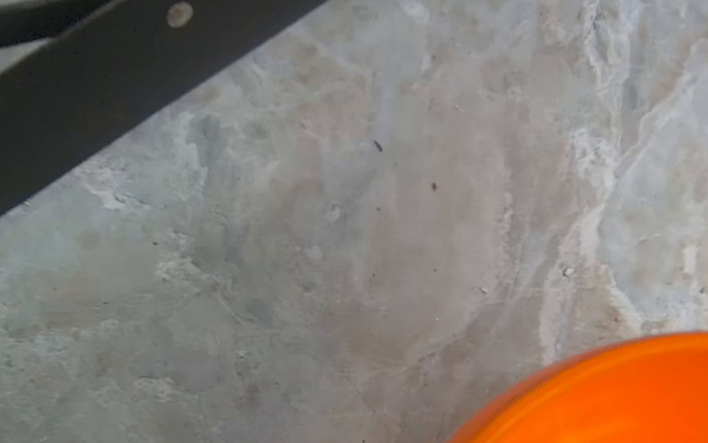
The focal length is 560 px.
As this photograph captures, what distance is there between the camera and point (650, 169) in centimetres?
22.6

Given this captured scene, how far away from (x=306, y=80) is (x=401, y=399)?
0.12 metres

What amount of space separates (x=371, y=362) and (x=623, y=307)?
98 mm

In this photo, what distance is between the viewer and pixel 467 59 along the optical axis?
0.776ft

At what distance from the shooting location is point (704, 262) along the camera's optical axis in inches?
8.54

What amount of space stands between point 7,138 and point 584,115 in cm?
20.3

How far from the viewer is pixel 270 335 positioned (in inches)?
8.20

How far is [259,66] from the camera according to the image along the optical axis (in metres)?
0.23

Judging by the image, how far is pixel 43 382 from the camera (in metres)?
0.20

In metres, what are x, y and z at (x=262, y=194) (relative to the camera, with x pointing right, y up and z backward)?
(-0.036, 0.008, -0.222)

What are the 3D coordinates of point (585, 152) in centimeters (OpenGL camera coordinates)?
(9.1, 2.4, -22.8)

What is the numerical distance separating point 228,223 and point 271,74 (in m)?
0.06

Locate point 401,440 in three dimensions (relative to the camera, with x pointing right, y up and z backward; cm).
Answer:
(1.7, -7.6, -19.9)

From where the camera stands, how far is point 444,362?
0.677 feet

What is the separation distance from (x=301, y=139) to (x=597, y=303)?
5.05 inches

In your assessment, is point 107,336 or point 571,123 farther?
point 571,123

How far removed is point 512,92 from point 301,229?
98 millimetres

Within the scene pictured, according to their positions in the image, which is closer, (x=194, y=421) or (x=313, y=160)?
(x=194, y=421)

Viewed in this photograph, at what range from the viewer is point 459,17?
0.24 meters

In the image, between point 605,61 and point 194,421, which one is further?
point 605,61

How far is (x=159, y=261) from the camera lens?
21.5cm
